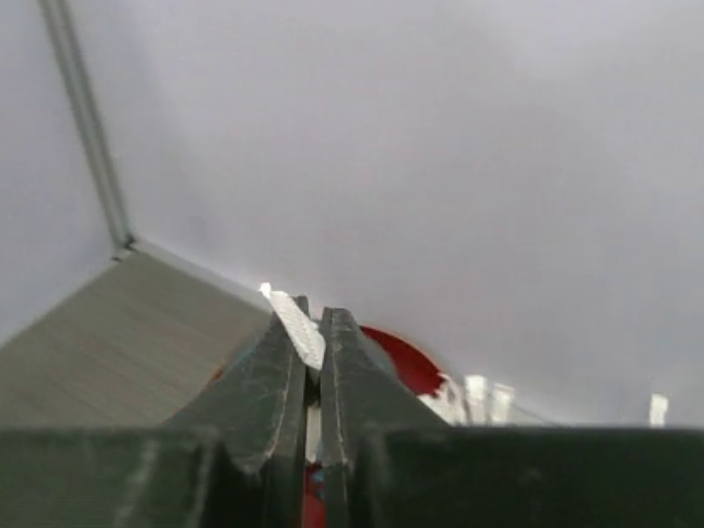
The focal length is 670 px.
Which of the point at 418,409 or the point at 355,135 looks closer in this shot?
the point at 418,409

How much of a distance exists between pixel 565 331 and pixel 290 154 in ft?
1.19

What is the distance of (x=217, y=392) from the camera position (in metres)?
0.09

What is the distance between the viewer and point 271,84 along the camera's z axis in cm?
73.3

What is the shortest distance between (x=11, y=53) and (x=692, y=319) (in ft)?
2.74

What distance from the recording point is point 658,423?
698 millimetres

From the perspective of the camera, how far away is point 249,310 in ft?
3.02

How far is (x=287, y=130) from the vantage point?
760 mm

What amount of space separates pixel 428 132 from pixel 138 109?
0.44 m

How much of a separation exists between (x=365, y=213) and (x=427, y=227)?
7.9 centimetres

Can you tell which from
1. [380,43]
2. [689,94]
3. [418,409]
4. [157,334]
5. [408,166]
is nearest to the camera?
[418,409]

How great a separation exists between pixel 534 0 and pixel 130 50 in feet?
1.74

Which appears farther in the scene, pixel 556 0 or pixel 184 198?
pixel 184 198

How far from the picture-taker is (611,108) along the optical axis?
1.787 ft

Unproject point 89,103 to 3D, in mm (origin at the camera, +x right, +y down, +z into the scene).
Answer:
(-374, -230, 928)

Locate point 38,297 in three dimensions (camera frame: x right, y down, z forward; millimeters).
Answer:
(-471, 50, 982)

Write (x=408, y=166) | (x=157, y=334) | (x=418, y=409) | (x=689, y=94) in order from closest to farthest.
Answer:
(x=418, y=409) → (x=689, y=94) → (x=408, y=166) → (x=157, y=334)

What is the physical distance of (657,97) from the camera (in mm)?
521

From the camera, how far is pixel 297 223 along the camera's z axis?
2.760 feet

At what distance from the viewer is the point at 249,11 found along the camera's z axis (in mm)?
693

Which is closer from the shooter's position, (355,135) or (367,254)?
(355,135)

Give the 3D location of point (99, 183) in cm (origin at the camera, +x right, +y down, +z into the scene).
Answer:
(-38.7, -12.4, 100.4)

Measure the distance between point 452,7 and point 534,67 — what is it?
87 mm
